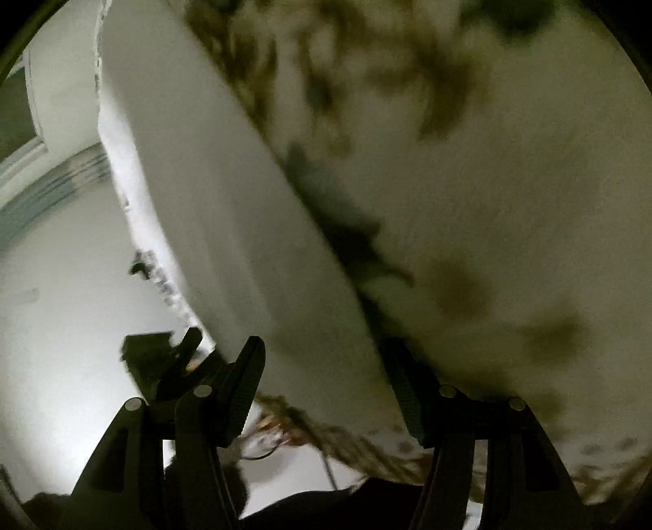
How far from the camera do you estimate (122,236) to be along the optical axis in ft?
5.068

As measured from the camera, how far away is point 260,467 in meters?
1.365

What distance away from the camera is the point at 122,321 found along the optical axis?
4.639ft

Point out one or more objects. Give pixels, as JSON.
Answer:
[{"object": "pale floor", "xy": [61, 326]}]

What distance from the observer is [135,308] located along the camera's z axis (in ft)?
4.946

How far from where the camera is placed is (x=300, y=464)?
1.519 metres
